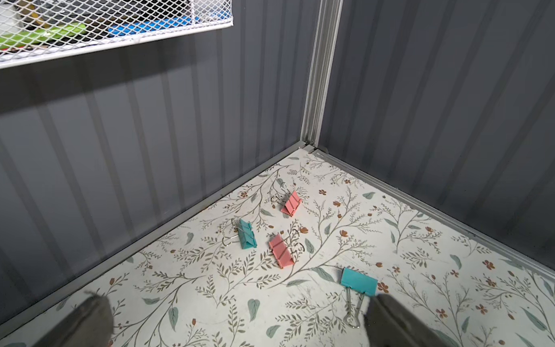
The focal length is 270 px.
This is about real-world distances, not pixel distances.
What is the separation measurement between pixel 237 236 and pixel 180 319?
16.3 centimetres

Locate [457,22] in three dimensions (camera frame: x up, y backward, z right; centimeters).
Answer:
(25.3, -52.2, 31.4)

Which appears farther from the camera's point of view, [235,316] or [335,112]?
[335,112]

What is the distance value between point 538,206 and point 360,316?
0.40 m

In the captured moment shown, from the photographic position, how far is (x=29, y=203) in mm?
325

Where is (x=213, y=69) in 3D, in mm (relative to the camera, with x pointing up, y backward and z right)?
(177, -467, -117)

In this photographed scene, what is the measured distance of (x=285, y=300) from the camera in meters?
0.43

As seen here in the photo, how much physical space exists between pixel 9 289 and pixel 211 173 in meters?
0.38

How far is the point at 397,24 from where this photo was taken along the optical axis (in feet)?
1.90

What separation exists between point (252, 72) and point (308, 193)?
271 millimetres

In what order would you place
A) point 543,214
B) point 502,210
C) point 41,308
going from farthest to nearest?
point 502,210 → point 543,214 → point 41,308

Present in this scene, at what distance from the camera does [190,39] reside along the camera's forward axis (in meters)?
0.41

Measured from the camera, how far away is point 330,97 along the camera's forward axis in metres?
0.75

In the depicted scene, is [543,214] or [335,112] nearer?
[543,214]

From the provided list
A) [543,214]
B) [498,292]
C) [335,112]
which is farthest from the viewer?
[335,112]

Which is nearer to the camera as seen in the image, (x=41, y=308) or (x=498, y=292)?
(x=41, y=308)

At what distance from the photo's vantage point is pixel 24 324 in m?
0.35

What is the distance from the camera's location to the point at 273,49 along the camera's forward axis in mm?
568

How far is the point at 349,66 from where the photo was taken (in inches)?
26.68

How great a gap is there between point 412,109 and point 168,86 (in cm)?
51.2

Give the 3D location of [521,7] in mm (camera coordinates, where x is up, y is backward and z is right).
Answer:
(244, -470, 372)

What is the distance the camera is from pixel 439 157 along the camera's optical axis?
2.110 ft

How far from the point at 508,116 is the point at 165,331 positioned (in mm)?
655
